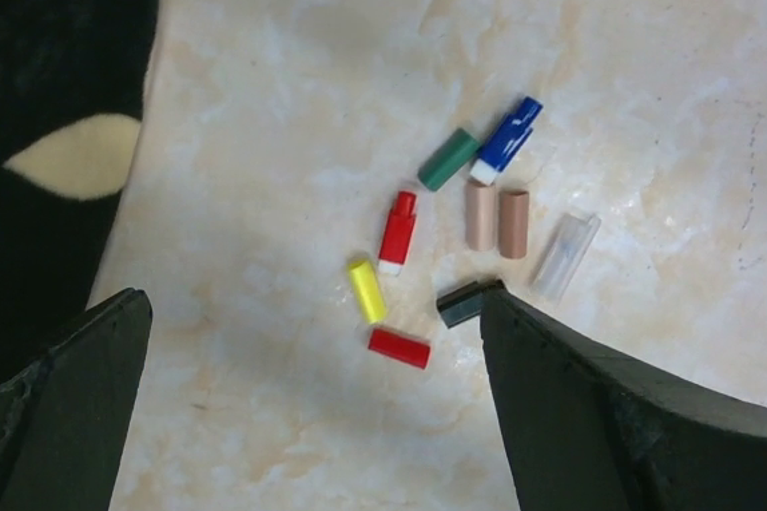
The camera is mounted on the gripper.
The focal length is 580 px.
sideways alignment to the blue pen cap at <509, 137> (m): 0.086 right
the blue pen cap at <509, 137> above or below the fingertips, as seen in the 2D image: above
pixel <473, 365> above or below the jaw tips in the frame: below
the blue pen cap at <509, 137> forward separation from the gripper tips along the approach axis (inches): 4.4
